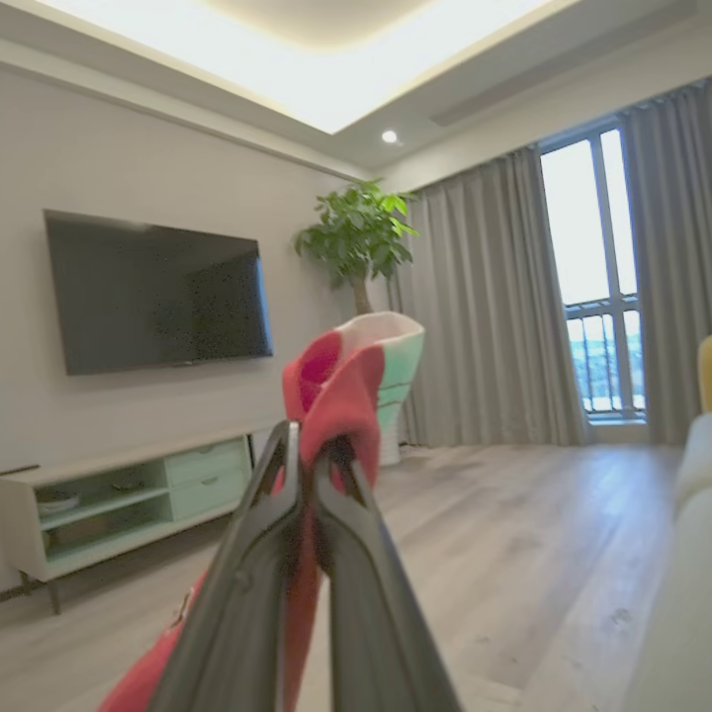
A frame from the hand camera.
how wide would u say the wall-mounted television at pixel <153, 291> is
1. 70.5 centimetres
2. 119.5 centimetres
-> 1
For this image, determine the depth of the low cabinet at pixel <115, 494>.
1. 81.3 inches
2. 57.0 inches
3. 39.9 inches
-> 1
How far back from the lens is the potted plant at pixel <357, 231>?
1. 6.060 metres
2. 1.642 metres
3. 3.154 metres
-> 3
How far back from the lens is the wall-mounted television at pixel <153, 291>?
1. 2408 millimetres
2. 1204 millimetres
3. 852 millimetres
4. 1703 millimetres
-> 1
